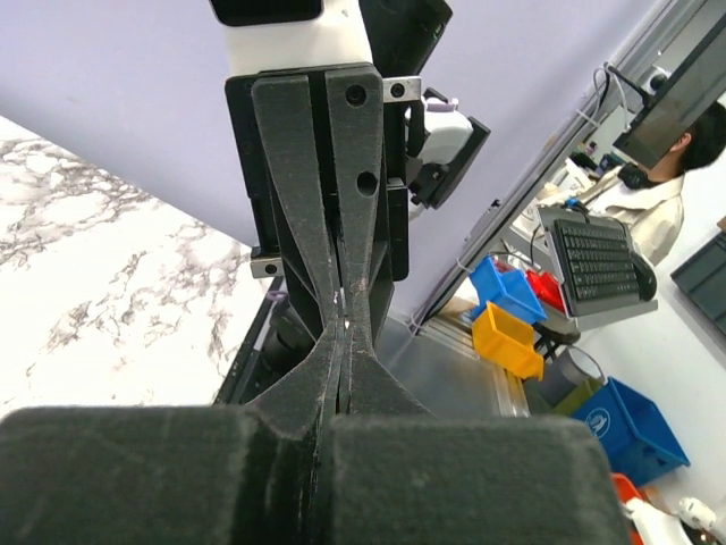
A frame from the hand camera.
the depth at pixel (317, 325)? approx. 191 mm
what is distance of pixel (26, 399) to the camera approx. 468 mm
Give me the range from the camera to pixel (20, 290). approx. 555 mm
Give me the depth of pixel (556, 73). approx. 704 mm
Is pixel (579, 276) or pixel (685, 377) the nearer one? pixel (579, 276)
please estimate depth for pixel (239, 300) approx. 753 mm
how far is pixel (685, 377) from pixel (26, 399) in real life approx. 2657 mm
